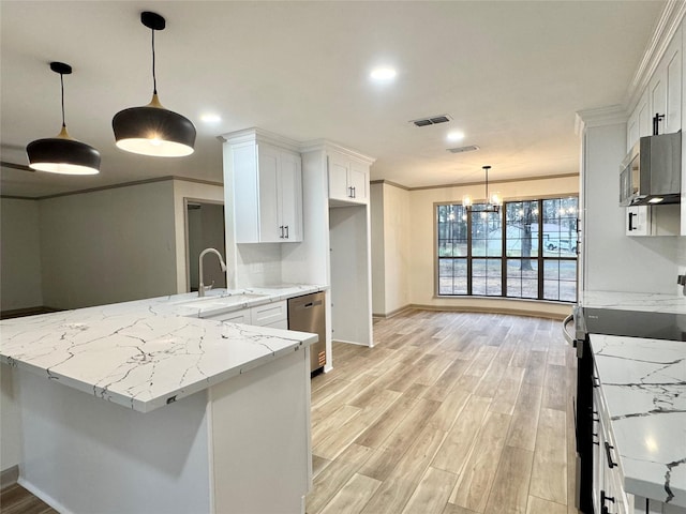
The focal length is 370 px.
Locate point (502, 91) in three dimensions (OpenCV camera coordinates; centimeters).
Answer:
(121, -126, 280)

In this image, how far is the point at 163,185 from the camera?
6.23 metres

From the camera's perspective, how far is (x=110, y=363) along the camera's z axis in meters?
1.48

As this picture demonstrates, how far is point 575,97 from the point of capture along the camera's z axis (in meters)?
2.93

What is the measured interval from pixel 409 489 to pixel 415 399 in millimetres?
1220

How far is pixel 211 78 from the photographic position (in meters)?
2.49

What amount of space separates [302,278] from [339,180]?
1251mm

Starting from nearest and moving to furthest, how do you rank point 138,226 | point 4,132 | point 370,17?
1. point 370,17
2. point 4,132
3. point 138,226

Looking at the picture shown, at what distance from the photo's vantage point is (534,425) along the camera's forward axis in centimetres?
285

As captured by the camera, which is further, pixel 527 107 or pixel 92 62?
pixel 527 107

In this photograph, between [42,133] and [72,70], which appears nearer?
[72,70]

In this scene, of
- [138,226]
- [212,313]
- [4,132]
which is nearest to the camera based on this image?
[212,313]

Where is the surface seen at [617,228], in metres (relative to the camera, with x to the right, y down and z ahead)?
(2.39, -0.25, 3.19)

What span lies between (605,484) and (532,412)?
196cm

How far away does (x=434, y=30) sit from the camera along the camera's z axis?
1.96 metres

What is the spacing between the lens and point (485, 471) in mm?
2299

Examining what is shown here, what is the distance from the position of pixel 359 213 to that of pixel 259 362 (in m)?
3.75

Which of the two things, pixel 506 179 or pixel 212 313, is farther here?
pixel 506 179

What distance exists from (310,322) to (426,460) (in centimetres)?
188

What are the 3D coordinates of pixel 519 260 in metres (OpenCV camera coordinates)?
(3.30, 0.07, 6.89)

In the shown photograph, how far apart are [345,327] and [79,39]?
4217mm

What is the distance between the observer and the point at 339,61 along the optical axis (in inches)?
89.7

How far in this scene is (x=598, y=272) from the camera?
3268 millimetres
